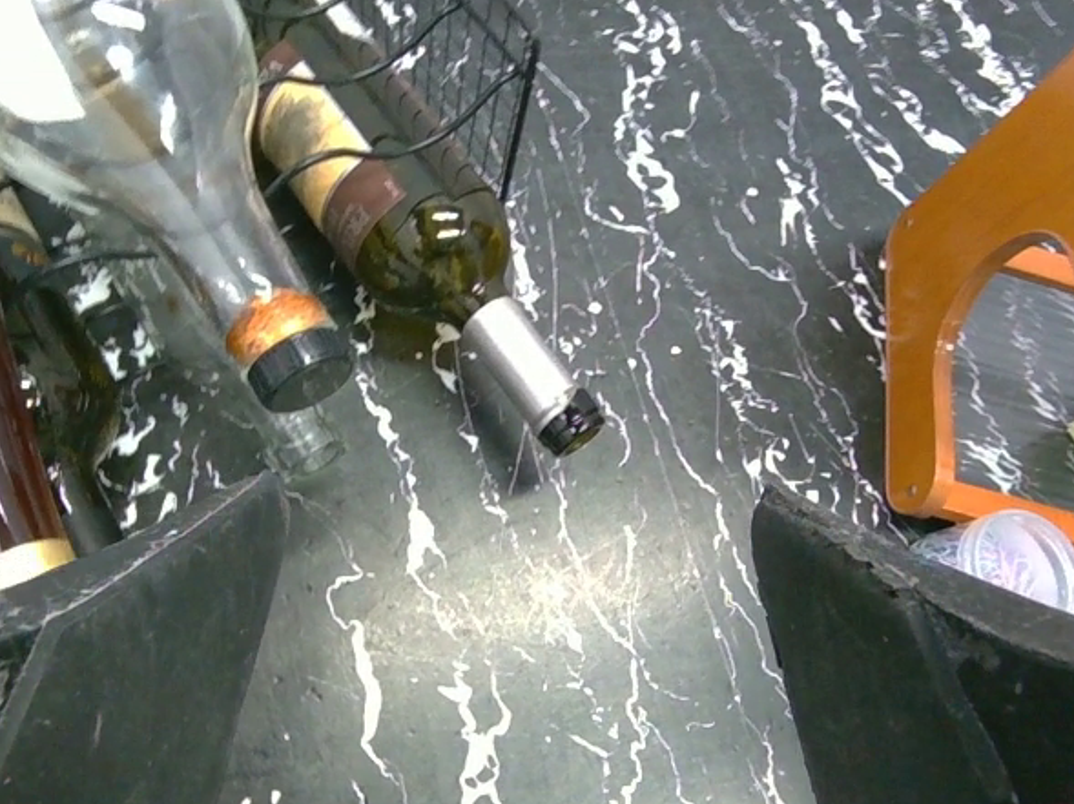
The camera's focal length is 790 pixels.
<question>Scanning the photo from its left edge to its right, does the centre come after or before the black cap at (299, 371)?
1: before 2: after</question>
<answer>2: after</answer>
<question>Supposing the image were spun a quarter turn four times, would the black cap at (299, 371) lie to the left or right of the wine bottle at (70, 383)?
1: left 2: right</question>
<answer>2: right</answer>
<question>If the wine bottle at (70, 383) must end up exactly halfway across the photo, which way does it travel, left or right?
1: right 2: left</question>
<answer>1: right</answer>
